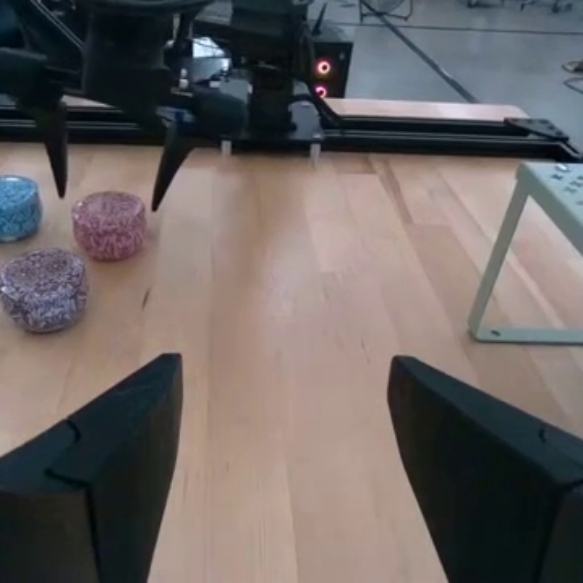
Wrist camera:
left/right shift for the round blue patterned tin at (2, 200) = left by 22.0 centimeters
the round blue patterned tin forward separation from the fingertips along the approach axis = 35.7 centimeters
